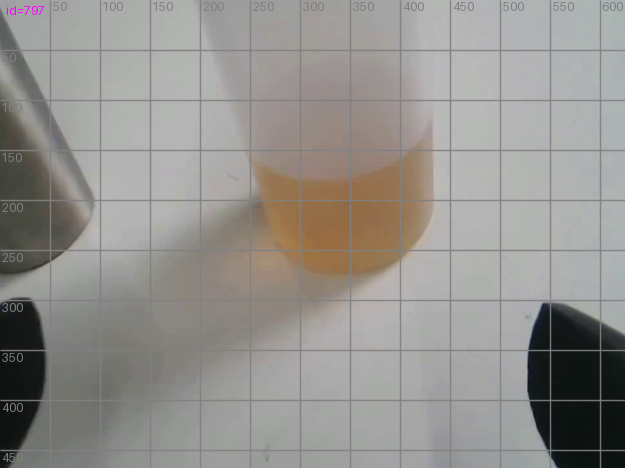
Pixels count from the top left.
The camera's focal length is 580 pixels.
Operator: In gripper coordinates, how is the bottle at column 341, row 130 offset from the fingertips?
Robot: right 1.4 centimeters / up 3.3 centimeters / forward 5.7 centimeters
